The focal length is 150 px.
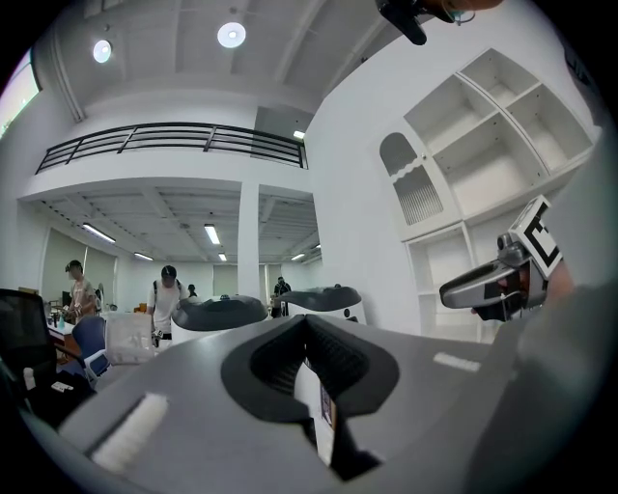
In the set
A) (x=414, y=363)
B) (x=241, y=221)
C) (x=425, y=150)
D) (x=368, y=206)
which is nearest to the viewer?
(x=414, y=363)

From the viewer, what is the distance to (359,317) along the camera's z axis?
0.871 m

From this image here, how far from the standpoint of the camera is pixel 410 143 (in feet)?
1.782

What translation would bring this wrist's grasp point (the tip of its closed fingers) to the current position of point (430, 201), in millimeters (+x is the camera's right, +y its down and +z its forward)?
(523, -242, 393)

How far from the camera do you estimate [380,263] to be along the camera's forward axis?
3.324 ft

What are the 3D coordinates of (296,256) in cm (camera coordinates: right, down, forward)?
(-42.4, 48.6, 625.1)

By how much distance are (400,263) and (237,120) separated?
3.596m

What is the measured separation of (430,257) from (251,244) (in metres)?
1.487

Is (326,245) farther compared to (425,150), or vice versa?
(326,245)

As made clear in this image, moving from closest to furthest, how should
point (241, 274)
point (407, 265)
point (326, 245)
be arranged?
point (407, 265), point (241, 274), point (326, 245)

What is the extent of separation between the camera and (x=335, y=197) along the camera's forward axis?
1547mm

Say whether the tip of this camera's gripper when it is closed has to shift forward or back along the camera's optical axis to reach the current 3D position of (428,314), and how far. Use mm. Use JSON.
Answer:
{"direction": "forward", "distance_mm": 457}

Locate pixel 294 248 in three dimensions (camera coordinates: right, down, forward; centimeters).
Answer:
(-45.6, 13.6, 562.1)

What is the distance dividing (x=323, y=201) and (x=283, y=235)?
2.657 metres

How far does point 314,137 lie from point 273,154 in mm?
730

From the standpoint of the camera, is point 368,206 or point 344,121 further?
point 344,121

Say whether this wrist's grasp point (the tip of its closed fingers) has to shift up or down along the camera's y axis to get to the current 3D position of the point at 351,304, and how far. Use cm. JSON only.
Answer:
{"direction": "down", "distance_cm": 33.0}

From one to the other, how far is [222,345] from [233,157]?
2.130m

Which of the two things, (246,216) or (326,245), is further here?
(326,245)

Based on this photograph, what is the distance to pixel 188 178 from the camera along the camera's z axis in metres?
1.307

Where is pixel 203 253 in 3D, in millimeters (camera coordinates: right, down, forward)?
(-3686, 298, 4561)

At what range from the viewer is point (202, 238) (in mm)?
3505

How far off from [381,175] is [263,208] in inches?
88.88

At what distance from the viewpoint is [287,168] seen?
1934 mm

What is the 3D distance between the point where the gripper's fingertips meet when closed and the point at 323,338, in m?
0.026

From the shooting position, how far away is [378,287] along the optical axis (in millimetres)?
1026

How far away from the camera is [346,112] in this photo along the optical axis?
4.408 ft
